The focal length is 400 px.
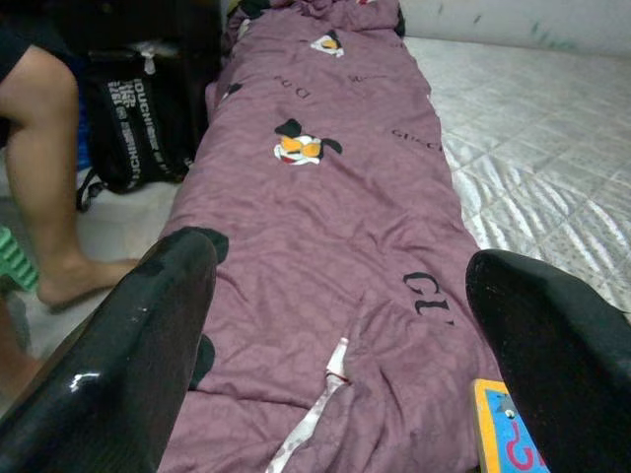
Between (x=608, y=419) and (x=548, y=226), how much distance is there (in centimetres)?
64.6

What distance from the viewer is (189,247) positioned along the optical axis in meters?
0.088

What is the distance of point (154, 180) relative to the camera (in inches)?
47.63

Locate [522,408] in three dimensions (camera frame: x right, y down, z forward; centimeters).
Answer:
(4.1, 3.4, 8.0)

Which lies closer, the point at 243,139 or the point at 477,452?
the point at 477,452

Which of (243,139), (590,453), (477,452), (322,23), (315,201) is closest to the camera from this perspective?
(590,453)

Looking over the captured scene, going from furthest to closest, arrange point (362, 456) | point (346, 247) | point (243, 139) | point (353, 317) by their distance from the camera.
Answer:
point (243, 139) → point (346, 247) → point (353, 317) → point (362, 456)

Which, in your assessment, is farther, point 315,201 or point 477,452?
point 315,201

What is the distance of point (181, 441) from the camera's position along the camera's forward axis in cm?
32.3

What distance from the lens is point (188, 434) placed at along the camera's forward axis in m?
0.329

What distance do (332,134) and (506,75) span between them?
25.77 inches

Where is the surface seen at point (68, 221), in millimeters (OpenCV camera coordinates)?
(-515, -34, 813)

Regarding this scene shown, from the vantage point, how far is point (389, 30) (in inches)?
44.26

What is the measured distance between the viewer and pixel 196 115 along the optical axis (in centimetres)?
110.9

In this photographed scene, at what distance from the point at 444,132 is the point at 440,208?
301 millimetres

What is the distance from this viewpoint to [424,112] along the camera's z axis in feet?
2.678

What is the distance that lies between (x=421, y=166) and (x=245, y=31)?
0.702 metres

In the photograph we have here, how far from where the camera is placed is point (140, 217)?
1119 mm

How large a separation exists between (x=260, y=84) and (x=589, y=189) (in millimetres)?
662

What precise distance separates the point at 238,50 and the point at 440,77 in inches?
20.62

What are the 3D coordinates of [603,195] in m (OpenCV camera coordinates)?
(0.498, -0.074, 0.692)

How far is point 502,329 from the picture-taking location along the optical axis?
0.085 m

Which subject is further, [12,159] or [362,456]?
[12,159]
